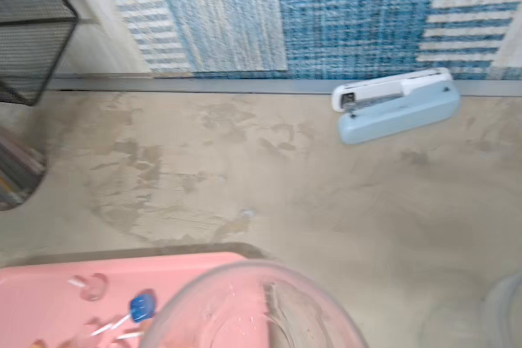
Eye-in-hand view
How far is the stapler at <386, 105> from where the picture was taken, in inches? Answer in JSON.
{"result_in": 11.1}
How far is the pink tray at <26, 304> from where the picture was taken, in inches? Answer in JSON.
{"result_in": 11.8}
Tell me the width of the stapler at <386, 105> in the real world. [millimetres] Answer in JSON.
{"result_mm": 50}
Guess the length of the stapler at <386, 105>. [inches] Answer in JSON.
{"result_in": 4.1}
